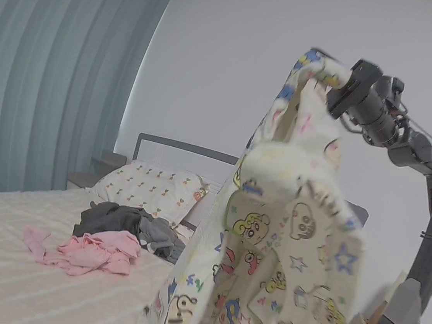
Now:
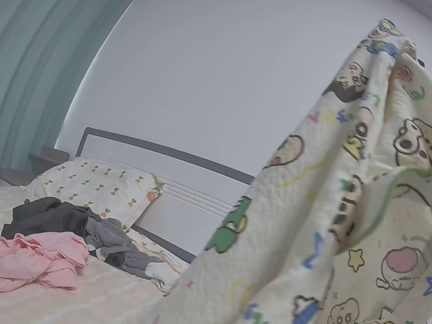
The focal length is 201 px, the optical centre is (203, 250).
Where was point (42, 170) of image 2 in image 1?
[104, 173]
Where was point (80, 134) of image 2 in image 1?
[135, 139]
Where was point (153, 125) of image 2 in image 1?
[198, 129]
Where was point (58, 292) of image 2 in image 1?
[115, 276]
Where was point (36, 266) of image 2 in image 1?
[99, 257]
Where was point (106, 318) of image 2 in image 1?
[148, 297]
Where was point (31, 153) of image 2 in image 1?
[94, 157]
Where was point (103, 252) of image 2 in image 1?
[152, 246]
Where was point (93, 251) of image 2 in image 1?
[145, 245]
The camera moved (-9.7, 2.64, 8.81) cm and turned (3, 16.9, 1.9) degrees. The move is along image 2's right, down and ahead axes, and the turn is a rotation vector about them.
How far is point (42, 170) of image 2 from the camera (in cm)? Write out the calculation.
Same point in image 1: (104, 173)
Lens distortion: too large to triangulate
Estimated depth ≈ 110.5 cm
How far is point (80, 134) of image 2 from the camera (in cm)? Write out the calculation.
Same point in image 1: (135, 139)
Lens distortion: too large to triangulate
Estimated depth ≈ 110.0 cm
